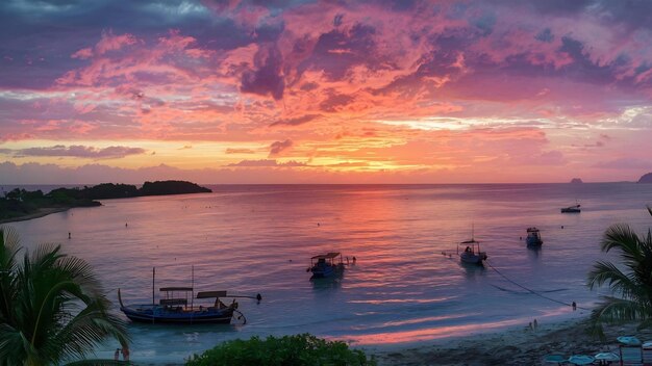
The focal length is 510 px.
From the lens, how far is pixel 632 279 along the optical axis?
1532cm

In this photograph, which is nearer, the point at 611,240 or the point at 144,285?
the point at 611,240

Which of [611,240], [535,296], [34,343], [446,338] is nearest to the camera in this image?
[34,343]

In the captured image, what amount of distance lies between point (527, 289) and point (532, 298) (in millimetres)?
4021

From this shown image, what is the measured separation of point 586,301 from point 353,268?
2562 centimetres

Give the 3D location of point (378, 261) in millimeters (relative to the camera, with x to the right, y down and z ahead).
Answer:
(6586, 9846, 64375)

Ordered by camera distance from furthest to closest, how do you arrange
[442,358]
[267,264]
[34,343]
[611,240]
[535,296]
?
[267,264] → [535,296] → [442,358] → [611,240] → [34,343]

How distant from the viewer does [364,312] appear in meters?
40.3

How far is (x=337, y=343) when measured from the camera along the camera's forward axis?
9.17 meters

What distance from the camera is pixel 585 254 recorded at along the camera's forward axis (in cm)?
6638

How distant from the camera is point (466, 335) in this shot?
1292 inches

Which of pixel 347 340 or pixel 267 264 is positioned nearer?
pixel 347 340

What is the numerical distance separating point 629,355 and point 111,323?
20022 millimetres

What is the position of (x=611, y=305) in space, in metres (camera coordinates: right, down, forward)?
(8.24, 3.53, 14.81)

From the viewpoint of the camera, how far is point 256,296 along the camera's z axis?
44375 millimetres

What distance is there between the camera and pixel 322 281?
173 feet

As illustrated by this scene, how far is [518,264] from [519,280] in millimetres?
9540

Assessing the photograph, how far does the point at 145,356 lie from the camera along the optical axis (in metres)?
30.4

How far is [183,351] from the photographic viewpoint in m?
31.3

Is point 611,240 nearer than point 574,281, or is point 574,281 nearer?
point 611,240

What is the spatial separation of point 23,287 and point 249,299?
36.0 meters

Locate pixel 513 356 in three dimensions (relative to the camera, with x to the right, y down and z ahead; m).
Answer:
(9.43, 8.70, 25.80)

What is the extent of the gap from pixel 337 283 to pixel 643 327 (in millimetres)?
38612
